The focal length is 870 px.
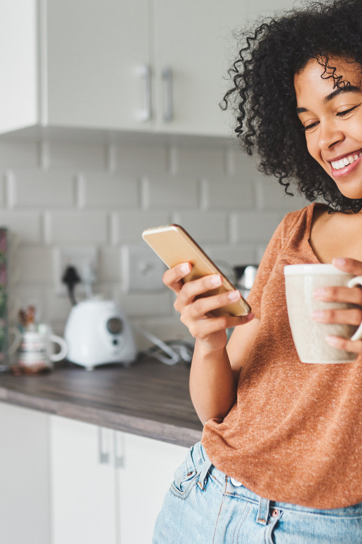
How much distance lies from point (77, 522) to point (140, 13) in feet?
4.07

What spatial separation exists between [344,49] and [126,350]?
52.6 inches

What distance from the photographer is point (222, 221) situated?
8.52ft

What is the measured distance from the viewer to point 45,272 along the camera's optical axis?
90.8 inches

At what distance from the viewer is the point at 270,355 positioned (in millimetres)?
1047

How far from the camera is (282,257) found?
110 centimetres

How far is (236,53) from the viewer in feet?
7.22

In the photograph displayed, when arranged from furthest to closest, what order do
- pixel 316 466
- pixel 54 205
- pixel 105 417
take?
pixel 54 205
pixel 105 417
pixel 316 466

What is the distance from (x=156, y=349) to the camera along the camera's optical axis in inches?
95.5

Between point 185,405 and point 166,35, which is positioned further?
point 166,35

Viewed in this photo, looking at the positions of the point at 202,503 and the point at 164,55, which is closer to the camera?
the point at 202,503

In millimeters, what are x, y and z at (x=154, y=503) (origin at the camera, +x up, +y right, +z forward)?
(-480, -54, 1849)

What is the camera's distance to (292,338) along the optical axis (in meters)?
1.05

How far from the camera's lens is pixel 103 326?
7.22 ft

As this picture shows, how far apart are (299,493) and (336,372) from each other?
0.14m

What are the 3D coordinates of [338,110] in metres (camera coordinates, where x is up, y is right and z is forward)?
(0.19, 0.19, 1.03)

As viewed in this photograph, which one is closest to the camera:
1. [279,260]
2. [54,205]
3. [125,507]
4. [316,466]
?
[316,466]

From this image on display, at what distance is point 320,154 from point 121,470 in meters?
1.12

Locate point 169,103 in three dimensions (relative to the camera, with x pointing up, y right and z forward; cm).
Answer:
(41, -3, 212)

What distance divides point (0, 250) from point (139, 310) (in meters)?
0.48

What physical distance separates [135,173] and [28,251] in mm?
380

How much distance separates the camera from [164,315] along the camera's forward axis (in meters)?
2.52
